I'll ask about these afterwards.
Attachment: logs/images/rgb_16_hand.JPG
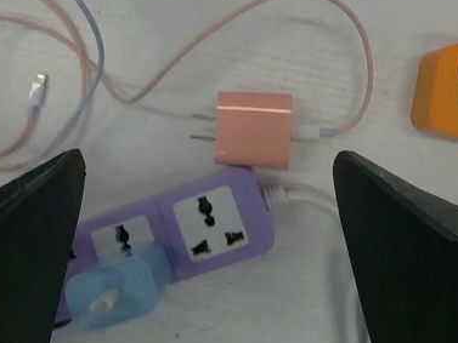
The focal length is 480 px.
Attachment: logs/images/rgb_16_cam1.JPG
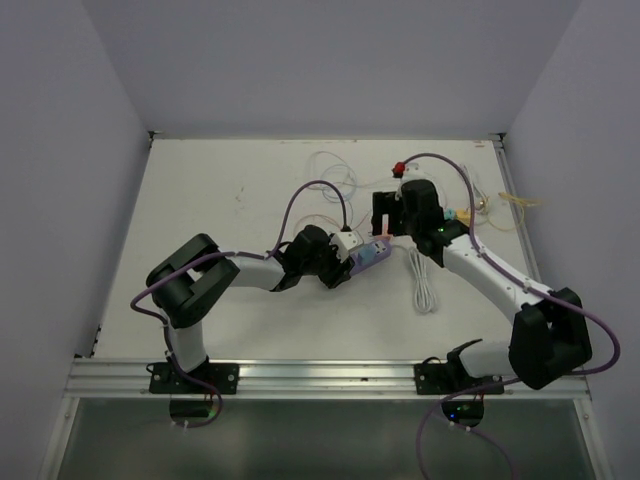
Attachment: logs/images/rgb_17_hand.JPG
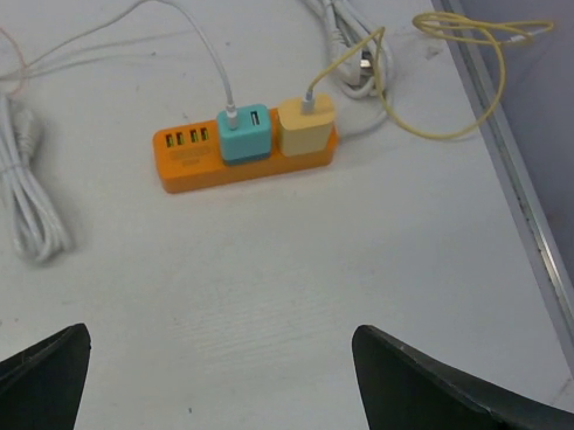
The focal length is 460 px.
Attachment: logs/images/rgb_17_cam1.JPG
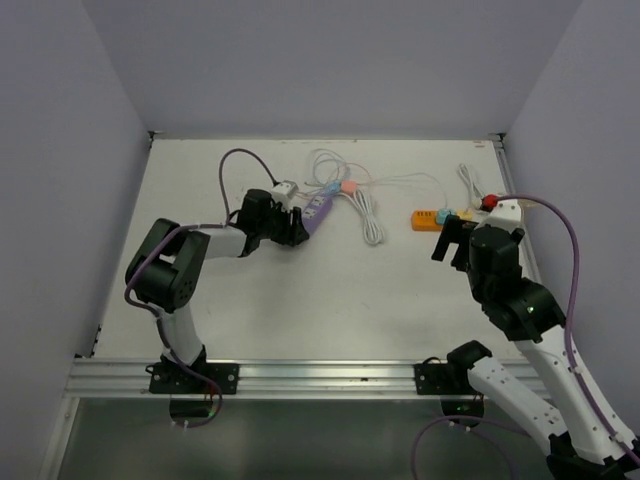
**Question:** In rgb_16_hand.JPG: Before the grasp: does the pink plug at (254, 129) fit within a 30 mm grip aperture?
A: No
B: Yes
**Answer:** A

